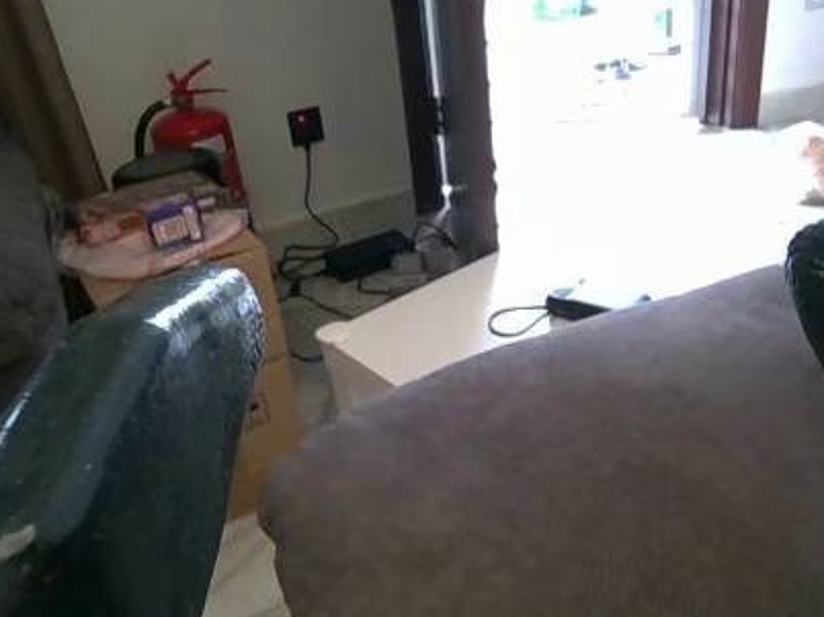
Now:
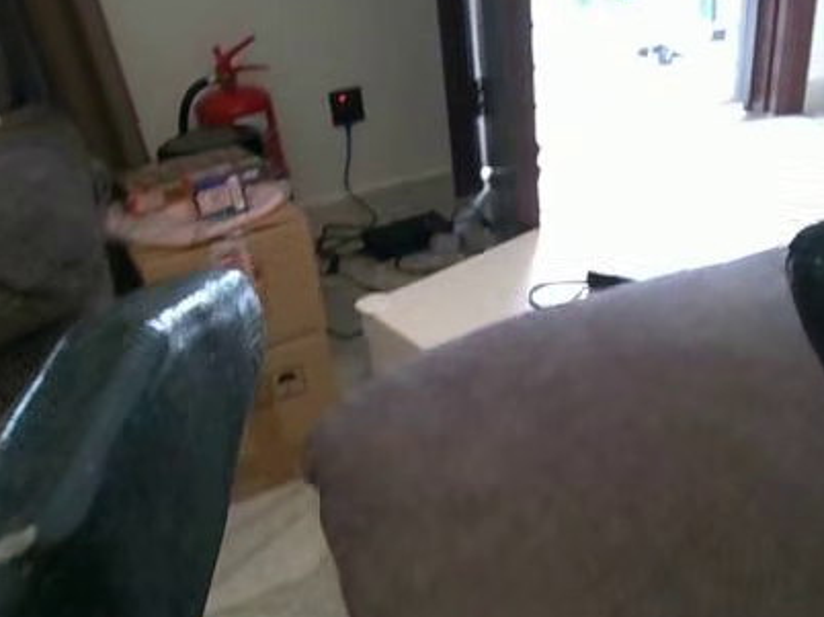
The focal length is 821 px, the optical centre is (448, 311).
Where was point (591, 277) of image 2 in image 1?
[550, 303]
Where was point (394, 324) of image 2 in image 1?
[353, 354]
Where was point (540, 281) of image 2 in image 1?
[500, 307]
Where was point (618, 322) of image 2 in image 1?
[572, 364]
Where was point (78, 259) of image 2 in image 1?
[30, 297]
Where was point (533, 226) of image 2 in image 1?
[493, 247]
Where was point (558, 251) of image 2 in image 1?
[517, 275]
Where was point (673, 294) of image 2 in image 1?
[626, 332]
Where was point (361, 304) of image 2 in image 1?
[321, 333]
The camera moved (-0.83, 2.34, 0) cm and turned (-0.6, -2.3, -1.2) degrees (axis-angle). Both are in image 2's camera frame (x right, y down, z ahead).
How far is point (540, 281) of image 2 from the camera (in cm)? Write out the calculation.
Same point in image 1: (500, 307)
Lens distortion: small
With the camera's turn undone = (500, 307) rotated by (0.6, 2.3, 1.2) degrees = (533, 300)
Shift in y = 300 − 281 = 19 px
Pixels from centre = 300 − 311 = -11 px
Depth = (focal length × move down − pixels from centre × move ahead) ÷ shift = (821 × 2.34 − (-11) × 0) ÷ 19 = (1921.14 − 0) ÷ 19 = 1921.14 ÷ 19 = 101.1 cm
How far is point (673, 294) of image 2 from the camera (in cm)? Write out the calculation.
Same point in image 1: (626, 332)
Lens distortion: small
With the camera's turn undone = (626, 332) rotated by (0.6, 2.3, 1.2) degrees = (660, 328)
Shift in y = 328 − 294 = 34 px
Pixels from centre = 328 − 311 = 17 px
Depth = (focal length × move down − pixels from centre × move ahead) ÷ shift = (821 × 2.34 − 17 × 0) ÷ 34 = (1921.14 − 0) ÷ 34 = 1921.14 ÷ 34 = 56.5 cm
